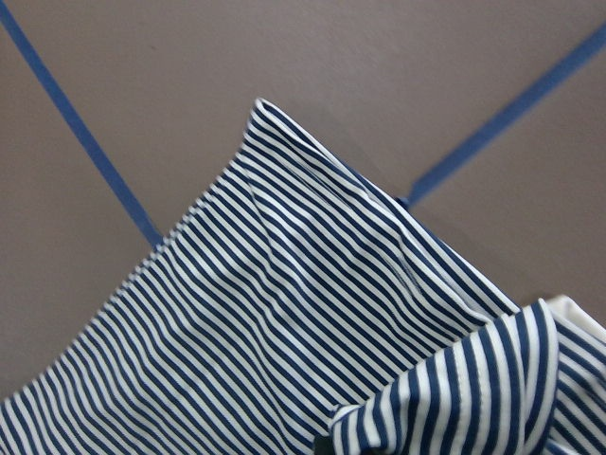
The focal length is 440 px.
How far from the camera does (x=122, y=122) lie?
0.974 feet

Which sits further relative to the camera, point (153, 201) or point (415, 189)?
point (153, 201)

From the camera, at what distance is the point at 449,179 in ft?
0.794

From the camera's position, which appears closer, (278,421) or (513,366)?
(513,366)

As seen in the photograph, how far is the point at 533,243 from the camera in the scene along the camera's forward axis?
0.745ft

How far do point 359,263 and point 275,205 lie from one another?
0.058 meters

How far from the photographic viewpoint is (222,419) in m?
0.242

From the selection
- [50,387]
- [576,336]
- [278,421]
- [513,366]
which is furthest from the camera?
[50,387]

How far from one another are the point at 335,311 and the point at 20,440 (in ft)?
0.701

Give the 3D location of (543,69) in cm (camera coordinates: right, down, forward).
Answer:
(13.2, -8.6, 24.1)

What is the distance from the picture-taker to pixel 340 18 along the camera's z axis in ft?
0.901

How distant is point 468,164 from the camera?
24.1cm

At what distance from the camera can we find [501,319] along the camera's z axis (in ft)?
0.628

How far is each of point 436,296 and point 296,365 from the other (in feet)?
0.269

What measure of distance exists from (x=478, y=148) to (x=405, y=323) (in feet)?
0.342

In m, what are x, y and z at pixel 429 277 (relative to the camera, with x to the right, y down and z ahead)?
(0.063, 0.026, 0.220)

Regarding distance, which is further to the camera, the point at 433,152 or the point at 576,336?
the point at 433,152

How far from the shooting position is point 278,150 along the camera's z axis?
0.834 feet

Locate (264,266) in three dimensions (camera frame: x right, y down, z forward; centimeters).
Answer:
(-2.2, 2.3, 24.5)

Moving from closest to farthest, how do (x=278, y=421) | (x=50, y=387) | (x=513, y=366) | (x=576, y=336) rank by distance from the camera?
1. (x=513, y=366)
2. (x=576, y=336)
3. (x=278, y=421)
4. (x=50, y=387)

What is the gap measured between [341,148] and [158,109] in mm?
128

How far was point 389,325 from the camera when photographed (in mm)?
229

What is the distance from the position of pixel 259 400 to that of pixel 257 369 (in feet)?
0.054
